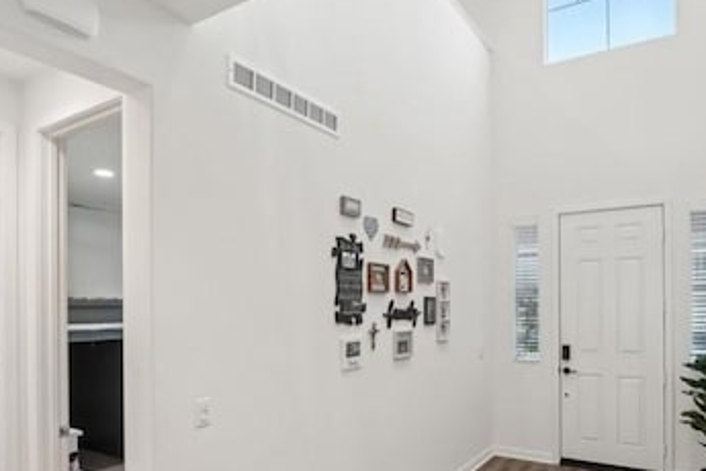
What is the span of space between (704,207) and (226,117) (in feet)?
12.5

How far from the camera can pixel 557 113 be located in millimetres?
4795

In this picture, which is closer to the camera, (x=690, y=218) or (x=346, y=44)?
(x=346, y=44)

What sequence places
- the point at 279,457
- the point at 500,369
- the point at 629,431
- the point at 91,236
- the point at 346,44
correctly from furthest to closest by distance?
the point at 91,236 > the point at 500,369 > the point at 629,431 > the point at 346,44 > the point at 279,457

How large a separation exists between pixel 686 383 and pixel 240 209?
3779mm

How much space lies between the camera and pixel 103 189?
5.56 meters

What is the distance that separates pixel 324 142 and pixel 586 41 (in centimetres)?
341

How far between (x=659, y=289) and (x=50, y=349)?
4.33 metres

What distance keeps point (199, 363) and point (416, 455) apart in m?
2.01

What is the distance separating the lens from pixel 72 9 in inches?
71.7

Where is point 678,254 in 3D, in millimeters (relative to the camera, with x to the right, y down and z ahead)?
(2782, 168, 3939)

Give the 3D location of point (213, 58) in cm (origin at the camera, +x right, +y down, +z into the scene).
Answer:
(-55, -71, 232)

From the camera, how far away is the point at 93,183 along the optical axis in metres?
5.27

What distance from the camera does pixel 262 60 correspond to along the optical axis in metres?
2.56

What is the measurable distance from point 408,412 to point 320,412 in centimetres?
97

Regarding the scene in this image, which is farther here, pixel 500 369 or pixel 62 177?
pixel 500 369

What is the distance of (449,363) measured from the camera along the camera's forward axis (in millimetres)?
3971

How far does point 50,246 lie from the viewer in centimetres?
260

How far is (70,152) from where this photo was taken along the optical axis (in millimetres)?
4121

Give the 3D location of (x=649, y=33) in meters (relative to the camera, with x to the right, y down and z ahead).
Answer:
(2.70, -1.78, 4.48)

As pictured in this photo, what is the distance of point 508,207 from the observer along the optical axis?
4956 mm

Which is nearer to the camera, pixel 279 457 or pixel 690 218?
pixel 279 457

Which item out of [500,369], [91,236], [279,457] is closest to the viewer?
[279,457]
